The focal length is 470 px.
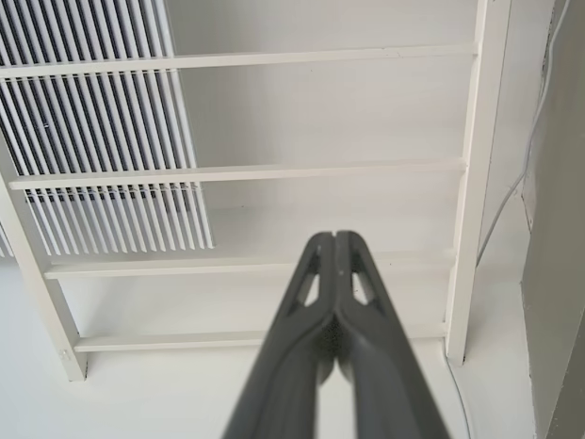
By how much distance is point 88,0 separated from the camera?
752 mm

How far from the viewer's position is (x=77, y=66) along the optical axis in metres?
0.778

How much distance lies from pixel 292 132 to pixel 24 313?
2.584ft

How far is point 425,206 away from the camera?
42.40 inches

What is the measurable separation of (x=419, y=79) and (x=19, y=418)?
116.8cm

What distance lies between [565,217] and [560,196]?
0.042 meters

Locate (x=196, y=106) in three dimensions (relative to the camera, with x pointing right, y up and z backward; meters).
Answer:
(-0.208, 0.247, -1.014)

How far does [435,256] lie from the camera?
87.7 centimetres

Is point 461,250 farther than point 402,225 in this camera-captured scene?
No

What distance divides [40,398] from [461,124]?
1.138m

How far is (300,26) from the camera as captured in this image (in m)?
0.922

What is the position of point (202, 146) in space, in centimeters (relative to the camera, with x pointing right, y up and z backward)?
(-20.4, 16.7, -106.0)

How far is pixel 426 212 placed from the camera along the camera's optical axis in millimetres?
1083

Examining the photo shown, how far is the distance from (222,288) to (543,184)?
0.728 meters

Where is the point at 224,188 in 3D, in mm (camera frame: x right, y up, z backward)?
(-157, 72, -1092)

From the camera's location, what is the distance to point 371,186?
1065mm

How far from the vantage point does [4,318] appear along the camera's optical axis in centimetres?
115.4

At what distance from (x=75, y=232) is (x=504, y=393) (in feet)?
3.232

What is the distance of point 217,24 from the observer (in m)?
0.933
